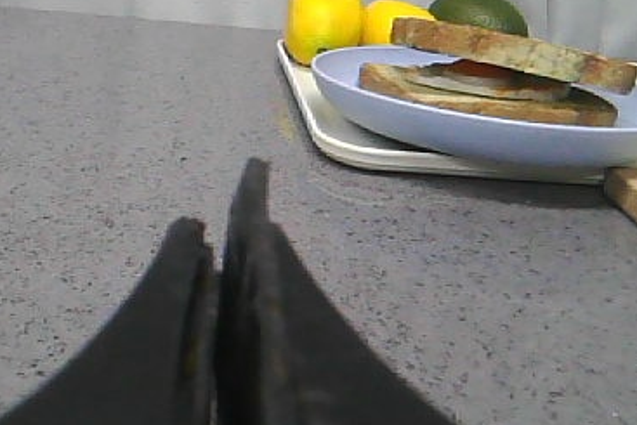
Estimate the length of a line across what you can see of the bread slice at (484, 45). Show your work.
True size ≈ 14.0 cm
Opposite edges: (395, 25), (635, 79)
Size in pixels = sqrt((635 - 395)^2 + (79 - 25)^2) = 246 px
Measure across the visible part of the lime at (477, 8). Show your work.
True size ≈ 7.0 cm
Opposite edges: (434, 0), (523, 17)
Size in pixels = sqrt((523 - 434)^2 + (17 - 0)^2) = 91 px
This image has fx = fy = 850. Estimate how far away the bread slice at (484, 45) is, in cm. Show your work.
Distance = focal length * true size / size in pixels = 850 * 14.0 / 246 = 48.4 cm
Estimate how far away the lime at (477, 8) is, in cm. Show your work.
Distance = focal length * true size / size in pixels = 850 * 7.0 / 91 = 65.4 cm
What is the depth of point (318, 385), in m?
0.077
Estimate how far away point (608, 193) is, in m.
0.468
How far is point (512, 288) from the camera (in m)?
0.360
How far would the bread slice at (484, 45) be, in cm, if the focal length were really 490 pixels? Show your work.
Distance = focal length * true size / size in pixels = 490 * 14.0 / 246 = 27.9 cm
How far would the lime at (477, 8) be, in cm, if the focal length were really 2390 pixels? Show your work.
Distance = focal length * true size / size in pixels = 2390 * 7.0 / 91 = 183.8 cm
